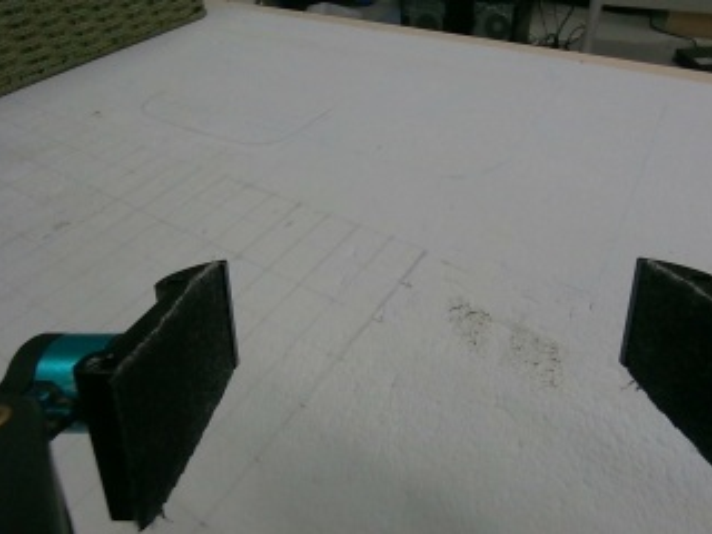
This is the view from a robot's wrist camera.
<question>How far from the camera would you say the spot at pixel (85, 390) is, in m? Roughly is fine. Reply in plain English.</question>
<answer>Somewhere near 0.06 m.</answer>
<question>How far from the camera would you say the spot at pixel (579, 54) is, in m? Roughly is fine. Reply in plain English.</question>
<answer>Somewhere near 0.39 m.</answer>
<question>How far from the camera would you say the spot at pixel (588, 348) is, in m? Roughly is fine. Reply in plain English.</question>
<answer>Somewhere near 0.18 m.</answer>
